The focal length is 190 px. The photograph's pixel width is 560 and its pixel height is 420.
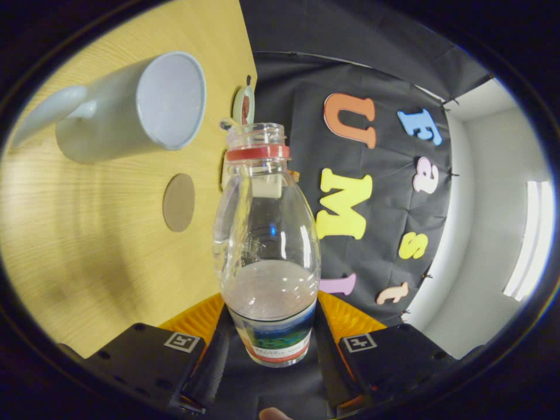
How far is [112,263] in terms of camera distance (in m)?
0.157

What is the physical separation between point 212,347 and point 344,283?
1.048 metres

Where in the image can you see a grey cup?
[126,111]

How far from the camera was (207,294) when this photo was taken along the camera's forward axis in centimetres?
44.8

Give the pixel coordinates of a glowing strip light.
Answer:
[532,240]

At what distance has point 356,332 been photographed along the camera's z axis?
75mm

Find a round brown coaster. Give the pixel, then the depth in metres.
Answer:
(178, 202), 0.312 metres

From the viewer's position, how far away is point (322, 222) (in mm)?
879

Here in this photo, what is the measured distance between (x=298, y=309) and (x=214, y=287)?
497 millimetres

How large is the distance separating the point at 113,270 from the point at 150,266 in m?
0.080

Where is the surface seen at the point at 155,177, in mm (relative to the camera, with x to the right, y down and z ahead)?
(-186, -59, 240)

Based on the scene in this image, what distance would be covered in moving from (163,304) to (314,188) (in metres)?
0.761

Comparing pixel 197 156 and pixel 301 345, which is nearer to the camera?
pixel 301 345

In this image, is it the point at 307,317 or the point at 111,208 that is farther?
the point at 111,208

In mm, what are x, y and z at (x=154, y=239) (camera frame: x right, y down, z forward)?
(-194, 51, 249)

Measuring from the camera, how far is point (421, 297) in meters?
1.148

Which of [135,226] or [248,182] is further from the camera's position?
[135,226]

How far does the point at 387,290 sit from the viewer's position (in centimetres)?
102.7

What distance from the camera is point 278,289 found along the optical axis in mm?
87

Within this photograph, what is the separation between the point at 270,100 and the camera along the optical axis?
76.6cm

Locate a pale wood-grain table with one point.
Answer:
(86, 233)
